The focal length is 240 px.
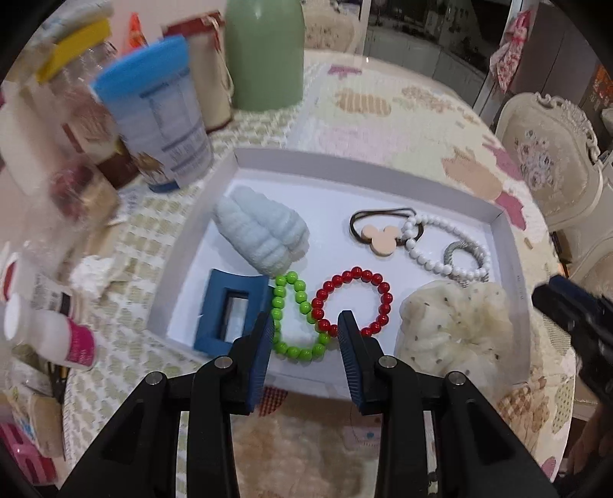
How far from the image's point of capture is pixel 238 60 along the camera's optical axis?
0.812ft

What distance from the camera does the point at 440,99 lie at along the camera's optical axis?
431 mm

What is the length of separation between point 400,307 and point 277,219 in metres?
0.12

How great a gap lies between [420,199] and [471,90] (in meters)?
2.40

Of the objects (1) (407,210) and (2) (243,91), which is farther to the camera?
(2) (243,91)

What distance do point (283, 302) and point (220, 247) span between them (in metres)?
0.08

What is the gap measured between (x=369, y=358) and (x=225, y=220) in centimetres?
15.0

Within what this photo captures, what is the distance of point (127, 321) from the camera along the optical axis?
6.73 inches

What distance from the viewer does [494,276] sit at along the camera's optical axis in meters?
0.21

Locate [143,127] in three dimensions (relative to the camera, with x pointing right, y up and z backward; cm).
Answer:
(-15.8, 12.6, -16.2)

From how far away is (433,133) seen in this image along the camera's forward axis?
33.0 cm

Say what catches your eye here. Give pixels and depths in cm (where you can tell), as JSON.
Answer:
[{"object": "green bead bracelet", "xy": [292, 318]}, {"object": "blue clip", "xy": [222, 310], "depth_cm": 16.1}, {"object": "white tray", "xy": [498, 222], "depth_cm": 22.3}]

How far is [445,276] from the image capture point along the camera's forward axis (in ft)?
0.67

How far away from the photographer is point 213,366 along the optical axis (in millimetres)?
74

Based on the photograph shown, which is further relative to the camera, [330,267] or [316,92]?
[316,92]

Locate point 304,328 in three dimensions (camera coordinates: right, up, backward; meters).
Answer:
(-0.002, -0.056, -0.180)

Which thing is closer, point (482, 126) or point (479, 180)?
point (479, 180)

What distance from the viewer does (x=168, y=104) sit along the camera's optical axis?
16.1cm
